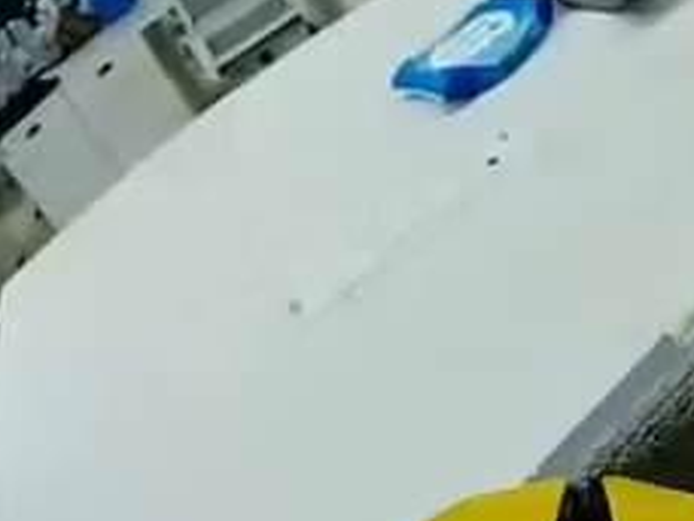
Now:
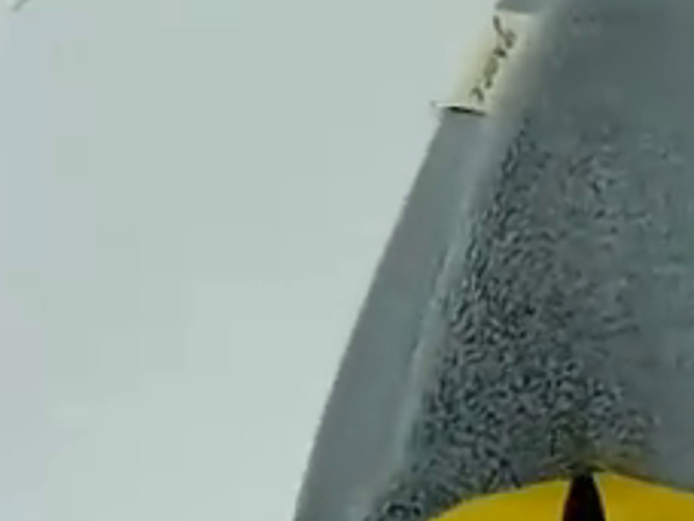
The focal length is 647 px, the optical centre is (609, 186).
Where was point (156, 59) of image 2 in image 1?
[464, 423]
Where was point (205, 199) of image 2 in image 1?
out of view
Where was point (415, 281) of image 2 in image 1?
out of view
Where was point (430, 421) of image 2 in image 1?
out of view
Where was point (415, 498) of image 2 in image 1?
out of view
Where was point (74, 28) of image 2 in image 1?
[361, 384]
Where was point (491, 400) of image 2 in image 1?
out of view
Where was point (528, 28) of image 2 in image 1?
out of view
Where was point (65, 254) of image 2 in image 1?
out of view
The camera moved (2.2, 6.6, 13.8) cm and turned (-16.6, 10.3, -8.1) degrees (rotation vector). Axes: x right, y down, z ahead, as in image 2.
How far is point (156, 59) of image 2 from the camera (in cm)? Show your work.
Match in image 1: (464, 423)
Lens distortion: too large to triangulate
Depth ≈ 20.4 cm
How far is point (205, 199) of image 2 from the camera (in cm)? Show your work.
Match in image 1: out of view, so can't triangulate
Depth ≈ 16.7 cm
